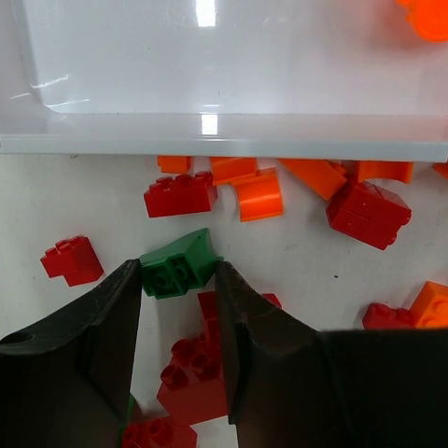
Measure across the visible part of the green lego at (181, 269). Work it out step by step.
Real size ≈ 2.0 cm
Edges: (169, 244), (190, 288)
Size in pixels = sqrt((190 - 169)^2 + (288 - 244)^2) = 49 px
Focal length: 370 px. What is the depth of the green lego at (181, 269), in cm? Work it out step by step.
Distance from the camera = focal length * real size / size in pixels = 370 * 2.0 / 49 = 15.1 cm
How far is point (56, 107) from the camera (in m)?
0.136
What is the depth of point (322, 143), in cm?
8.5
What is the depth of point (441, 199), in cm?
12.3
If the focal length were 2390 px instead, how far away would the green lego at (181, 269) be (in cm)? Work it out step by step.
Distance from the camera = focal length * real size / size in pixels = 2390 * 2.0 / 49 = 97.6 cm
